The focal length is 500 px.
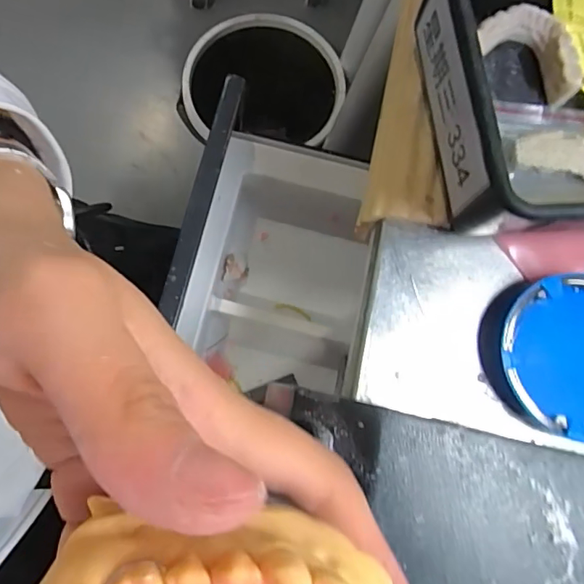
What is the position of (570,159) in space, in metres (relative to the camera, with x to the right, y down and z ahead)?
(0.144, -0.071, 0.273)

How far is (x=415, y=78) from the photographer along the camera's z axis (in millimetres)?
294

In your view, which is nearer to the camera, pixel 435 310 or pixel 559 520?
pixel 559 520

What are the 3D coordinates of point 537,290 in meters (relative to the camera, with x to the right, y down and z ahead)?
(0.119, -0.003, 0.262)

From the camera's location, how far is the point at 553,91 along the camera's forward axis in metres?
0.281

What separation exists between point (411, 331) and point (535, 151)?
0.375 ft

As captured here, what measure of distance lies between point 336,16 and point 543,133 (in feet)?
3.516

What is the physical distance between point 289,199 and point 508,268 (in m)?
0.200

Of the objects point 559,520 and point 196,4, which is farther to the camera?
point 196,4

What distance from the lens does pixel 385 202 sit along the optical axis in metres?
0.274

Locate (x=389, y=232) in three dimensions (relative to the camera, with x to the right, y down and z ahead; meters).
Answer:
(0.051, -0.033, 0.272)

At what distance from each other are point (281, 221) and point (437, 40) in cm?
21.8

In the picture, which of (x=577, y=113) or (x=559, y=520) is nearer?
(x=559, y=520)

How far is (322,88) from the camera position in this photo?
834mm

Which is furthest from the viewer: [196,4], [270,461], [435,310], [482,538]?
[196,4]

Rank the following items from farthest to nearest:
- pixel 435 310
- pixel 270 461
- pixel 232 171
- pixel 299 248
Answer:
pixel 299 248 → pixel 232 171 → pixel 435 310 → pixel 270 461

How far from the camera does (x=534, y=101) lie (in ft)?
0.927

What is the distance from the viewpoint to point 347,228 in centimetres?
44.2

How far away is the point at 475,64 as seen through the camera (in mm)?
208

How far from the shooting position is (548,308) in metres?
0.267

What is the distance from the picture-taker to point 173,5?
3.673 ft
